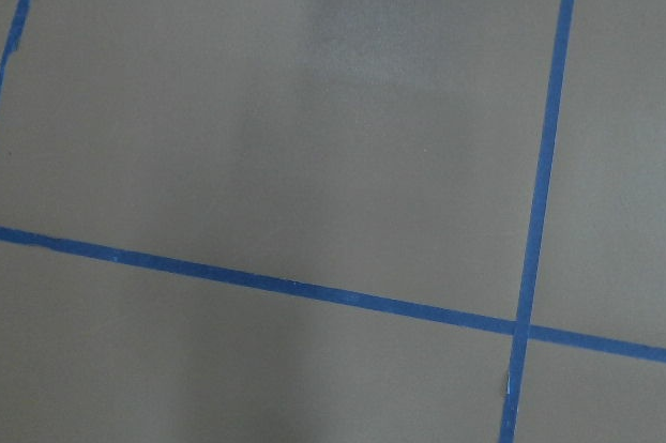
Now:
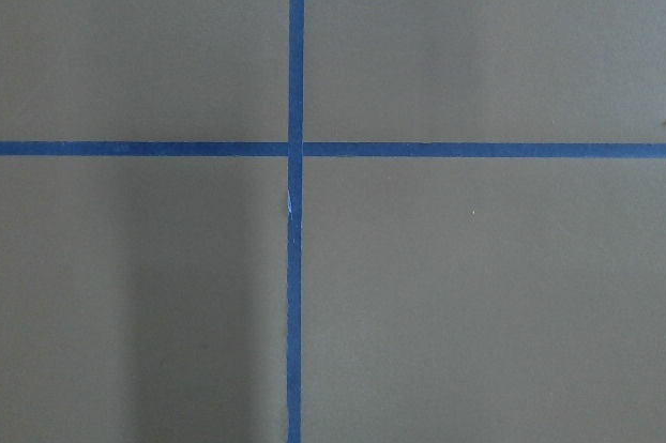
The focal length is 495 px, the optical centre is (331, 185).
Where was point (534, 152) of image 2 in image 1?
out of view
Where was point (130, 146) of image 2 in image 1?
[359, 297]
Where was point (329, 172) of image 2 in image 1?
[551, 359]
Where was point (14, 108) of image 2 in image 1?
[254, 240]
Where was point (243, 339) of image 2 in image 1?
out of view
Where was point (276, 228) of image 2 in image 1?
[491, 407]
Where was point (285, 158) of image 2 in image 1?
[509, 337]
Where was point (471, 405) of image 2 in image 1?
out of view
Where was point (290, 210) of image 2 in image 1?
[508, 391]
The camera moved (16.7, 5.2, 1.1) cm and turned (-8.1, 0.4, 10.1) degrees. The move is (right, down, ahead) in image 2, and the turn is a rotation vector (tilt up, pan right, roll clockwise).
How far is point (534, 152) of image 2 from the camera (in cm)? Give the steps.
Same point in image 1: out of view, so can't triangulate
Estimated depth ~ 34.6 cm
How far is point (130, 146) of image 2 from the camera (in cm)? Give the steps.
Same point in image 1: (359, 297)
Lens distortion: small
With the camera's turn undone = (359, 297) rotated by (8.1, -0.4, -10.1) degrees = (368, 219)
Disparity in x = 368 - 130 = 238 px
Pixels from centre = 368 - 331 = 37 px
Depth = (focal length * move right - pixels from centre * move ahead) / disparity = (495 * 16.7 - 37 * 1.1) / 238 = (8266.5 - 40.7) / 238 = 8225.8 / 238 = 34.6 cm
